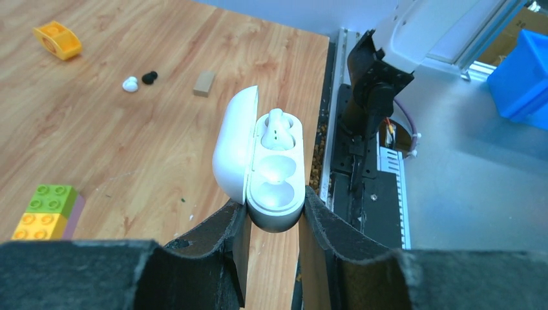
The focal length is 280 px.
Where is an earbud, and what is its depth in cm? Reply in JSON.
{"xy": [276, 140], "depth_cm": 12.7}
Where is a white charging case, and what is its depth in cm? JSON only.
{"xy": [259, 172], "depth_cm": 11.7}
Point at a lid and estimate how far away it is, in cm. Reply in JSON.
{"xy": [232, 153], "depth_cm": 10.2}
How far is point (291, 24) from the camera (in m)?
0.662
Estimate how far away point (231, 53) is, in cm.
53.2
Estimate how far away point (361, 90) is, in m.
0.369
